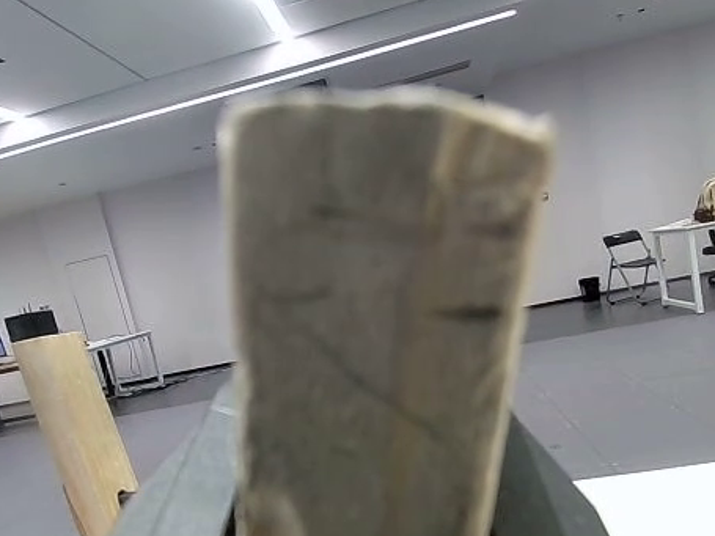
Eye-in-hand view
Looking through the camera, the spot at pixel x=201, y=508 is about 62 mm away.
Along the camera's viewing axis, the spot at pixel x=231, y=466 is 67 mm out.
Subtracting the depth of the spot at pixel x=195, y=519 from that of the spot at pixel x=700, y=494 gives 291 mm.
The camera sees the spot at pixel x=261, y=128 at a depth of 54 mm.
The estimated depth of the spot at pixel x=277, y=340 from the camera is 56 mm.
A string stretched from the spot at pixel x=700, y=494 to the spot at pixel x=195, y=519 would measure 437 mm.
The spot at pixel x=365, y=236 sits 55 mm from the camera.
